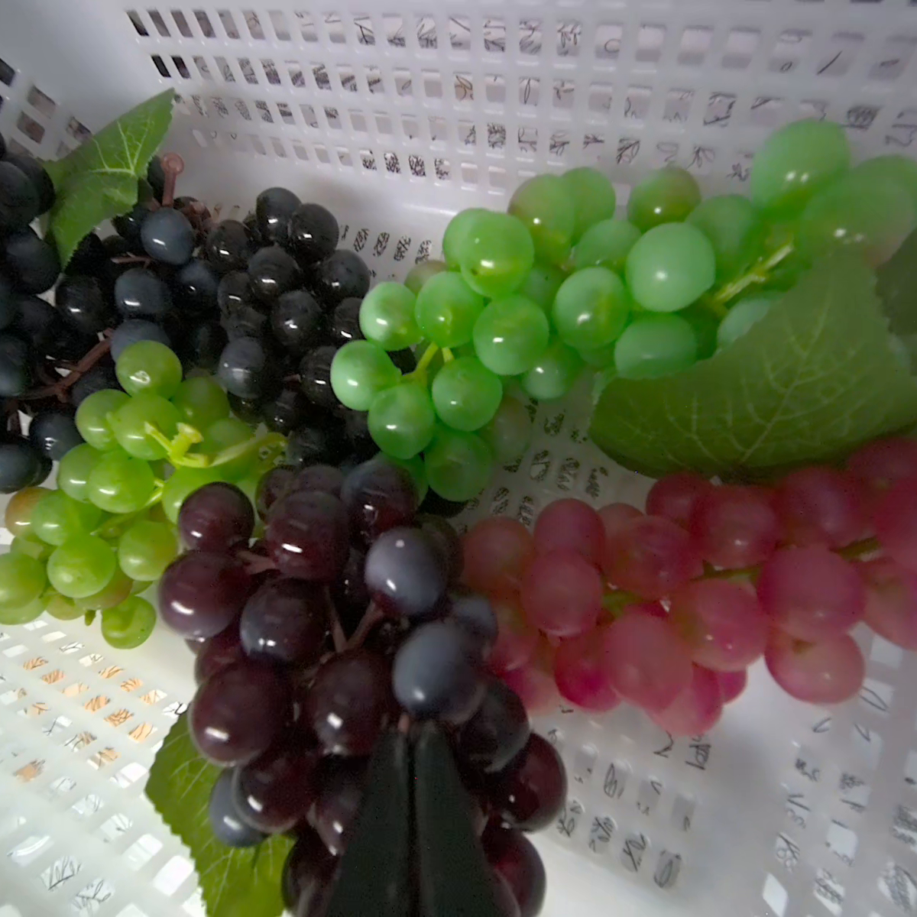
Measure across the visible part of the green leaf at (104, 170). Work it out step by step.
Real span ≈ 5.3 cm
Edges: (46, 221), (171, 114)
Span in the image = √((171 - 46)² + (221 - 114)²) = 165 px
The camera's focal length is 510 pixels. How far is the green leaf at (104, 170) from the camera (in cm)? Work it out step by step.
Depth = focal length × real span / span in the image = 510 × 5.3 / 165 = 16.4 cm
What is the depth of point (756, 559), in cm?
11.3
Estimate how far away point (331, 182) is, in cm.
20.9
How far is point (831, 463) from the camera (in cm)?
11.7
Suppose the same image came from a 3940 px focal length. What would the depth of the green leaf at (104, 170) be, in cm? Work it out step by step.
Depth = focal length × real span / span in the image = 3940 × 5.3 / 165 = 126.6 cm
